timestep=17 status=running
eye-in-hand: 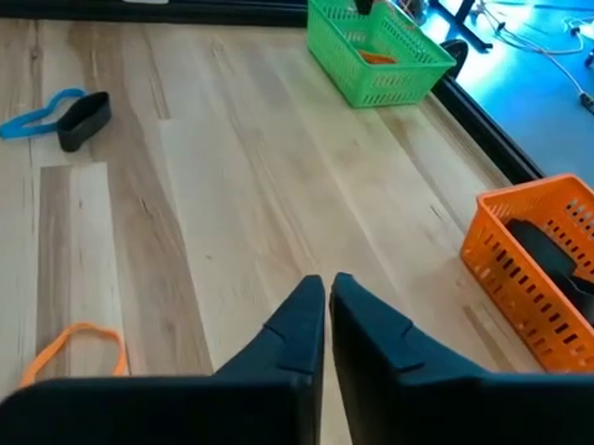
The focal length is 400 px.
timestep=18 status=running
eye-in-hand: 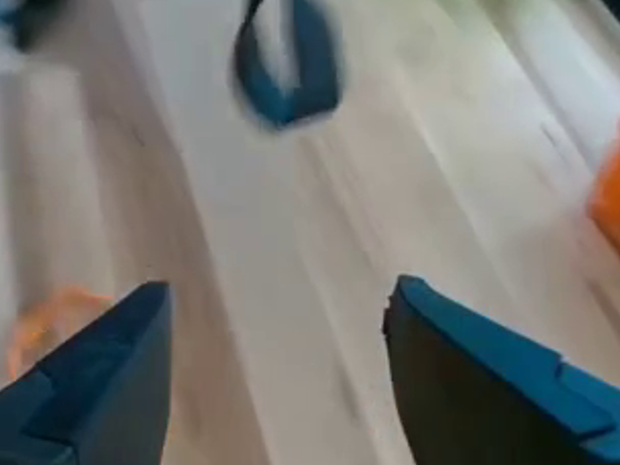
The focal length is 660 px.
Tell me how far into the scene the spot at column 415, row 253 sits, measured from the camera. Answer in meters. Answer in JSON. {"value_m": 0.331}
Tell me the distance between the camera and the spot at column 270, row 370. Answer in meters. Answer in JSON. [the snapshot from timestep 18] {"value_m": 0.282}
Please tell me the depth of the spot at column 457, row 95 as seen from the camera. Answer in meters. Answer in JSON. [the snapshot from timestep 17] {"value_m": 0.448}
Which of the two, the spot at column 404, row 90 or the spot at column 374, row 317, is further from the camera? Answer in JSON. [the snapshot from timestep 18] {"value": "spot at column 404, row 90"}
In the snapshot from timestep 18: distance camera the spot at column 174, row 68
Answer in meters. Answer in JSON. {"value_m": 0.356}
